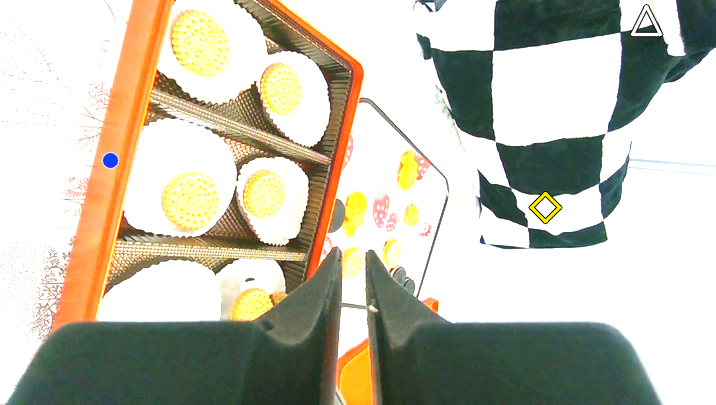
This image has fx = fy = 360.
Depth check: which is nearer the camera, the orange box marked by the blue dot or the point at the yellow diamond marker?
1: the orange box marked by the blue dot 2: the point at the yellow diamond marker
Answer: 1: the orange box marked by the blue dot
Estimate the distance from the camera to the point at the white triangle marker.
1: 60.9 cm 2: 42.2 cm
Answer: 2: 42.2 cm
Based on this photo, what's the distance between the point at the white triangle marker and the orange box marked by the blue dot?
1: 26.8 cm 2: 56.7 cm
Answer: 2: 56.7 cm
